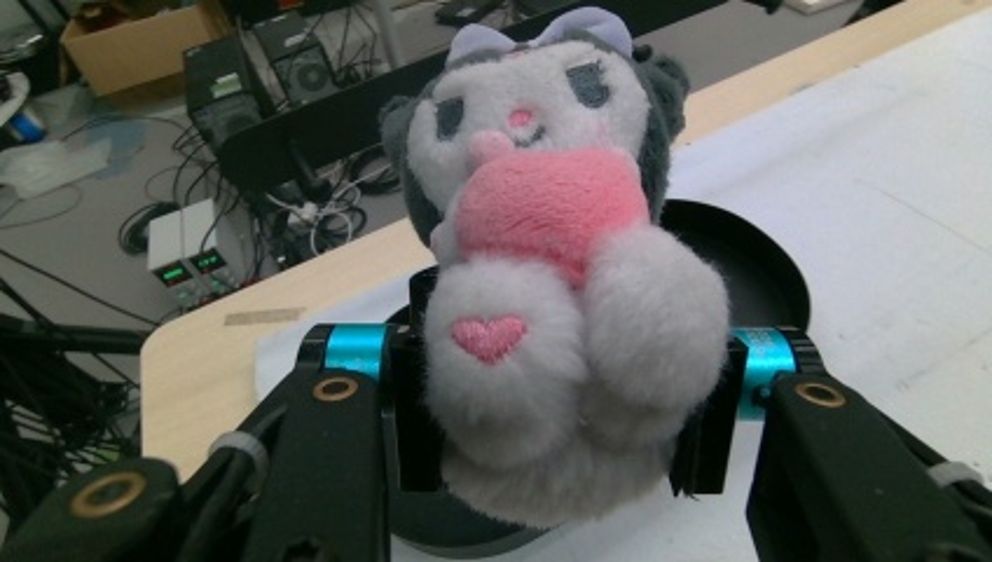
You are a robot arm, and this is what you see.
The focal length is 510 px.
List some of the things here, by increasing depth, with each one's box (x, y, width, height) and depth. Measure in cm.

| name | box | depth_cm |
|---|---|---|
| black round plate | [662, 199, 148, 131] | 33.6 |
| white power supply | [147, 199, 101, 110] | 119.9 |
| black computer tower | [185, 35, 89, 120] | 125.2 |
| black computer tower | [253, 12, 84, 93] | 143.1 |
| cardboard box | [61, 2, 168, 94] | 187.4 |

